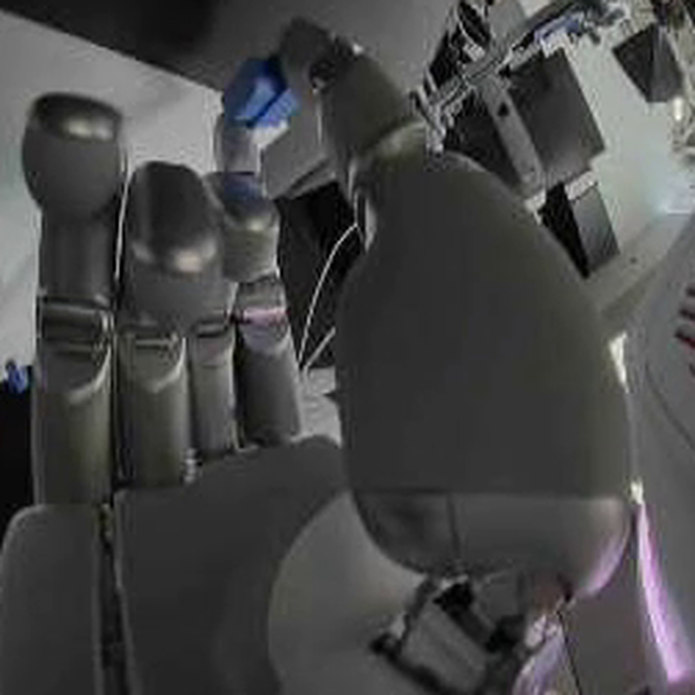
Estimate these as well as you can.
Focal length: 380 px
Q: If you measured straight from the spot at pixel (621, 37) to the spot at pixel (618, 70) with a ruler, what would you get? Use a full sentence.
A: Measured point to point, the spot at pixel (621, 37) and the spot at pixel (618, 70) are 0.191 metres apart.
Q: If you measured straight from the spot at pixel (508, 109) to the spot at pixel (502, 98) with a ruler, what would you get? Use a full sentence.
A: Measured point to point, the spot at pixel (508, 109) and the spot at pixel (502, 98) are 0.032 metres apart.
Q: If you measured straight from the spot at pixel (200, 4) to the spot at pixel (156, 26) with a ruler, what would you get? Use a full sentence.
A: Measured point to point, the spot at pixel (200, 4) and the spot at pixel (156, 26) are 0.014 metres apart.
Q: How far away from the viewer does the spot at pixel (502, 98) sit? Use a full sentence.
A: The spot at pixel (502, 98) has a depth from the camera of 0.917 metres.
